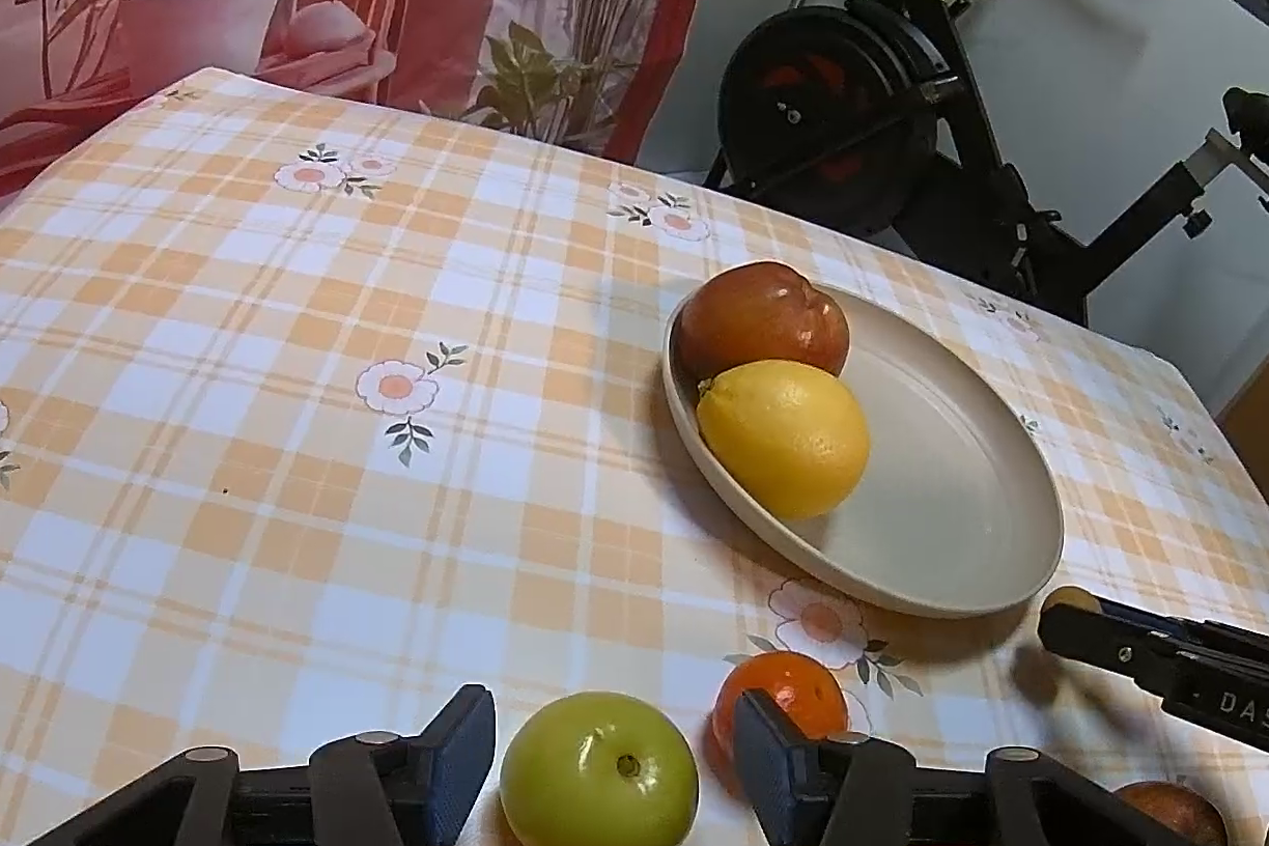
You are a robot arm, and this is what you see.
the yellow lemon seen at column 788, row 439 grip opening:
60 millimeters
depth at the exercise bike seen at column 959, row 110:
1095 millimeters
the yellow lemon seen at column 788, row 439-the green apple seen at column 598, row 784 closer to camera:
The green apple
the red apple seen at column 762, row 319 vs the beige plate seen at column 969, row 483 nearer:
The red apple
